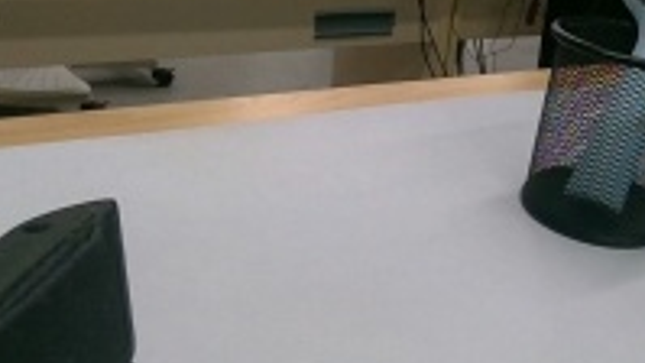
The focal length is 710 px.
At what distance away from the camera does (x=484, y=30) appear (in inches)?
69.87

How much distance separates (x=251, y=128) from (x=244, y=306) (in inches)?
7.26

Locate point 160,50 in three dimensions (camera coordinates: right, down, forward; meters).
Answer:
(-0.332, -0.273, 1.501)

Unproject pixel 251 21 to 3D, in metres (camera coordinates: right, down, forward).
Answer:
(-0.151, -0.348, 1.549)

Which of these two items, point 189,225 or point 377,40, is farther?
point 377,40

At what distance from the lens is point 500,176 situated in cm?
41.4

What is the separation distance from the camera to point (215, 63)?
2.35 meters

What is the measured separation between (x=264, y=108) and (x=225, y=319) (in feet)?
0.92

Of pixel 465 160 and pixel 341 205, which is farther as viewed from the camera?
pixel 465 160

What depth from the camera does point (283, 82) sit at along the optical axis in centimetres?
226.9

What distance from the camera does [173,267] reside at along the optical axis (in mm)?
310

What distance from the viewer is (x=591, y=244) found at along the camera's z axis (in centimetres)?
34.7

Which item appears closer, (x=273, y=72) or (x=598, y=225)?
(x=598, y=225)

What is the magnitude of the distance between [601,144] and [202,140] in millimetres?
229

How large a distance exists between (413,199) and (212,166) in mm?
114

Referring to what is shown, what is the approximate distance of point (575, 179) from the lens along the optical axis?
13.58 inches

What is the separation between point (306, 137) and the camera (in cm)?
44.4
